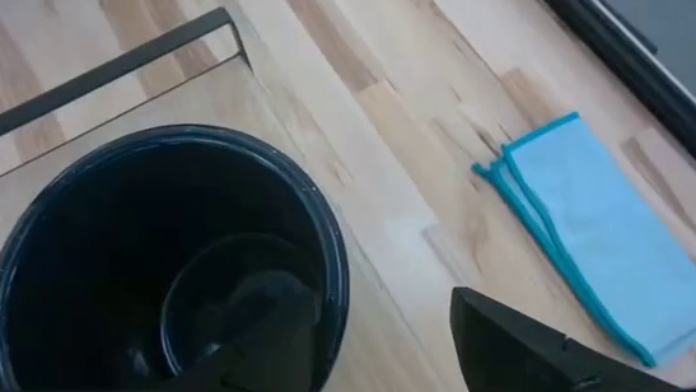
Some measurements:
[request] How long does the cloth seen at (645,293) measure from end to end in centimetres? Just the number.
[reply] 20.1
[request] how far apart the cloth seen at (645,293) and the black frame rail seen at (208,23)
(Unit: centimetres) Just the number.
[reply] 35.7
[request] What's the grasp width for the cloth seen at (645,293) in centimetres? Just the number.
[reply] 9.3
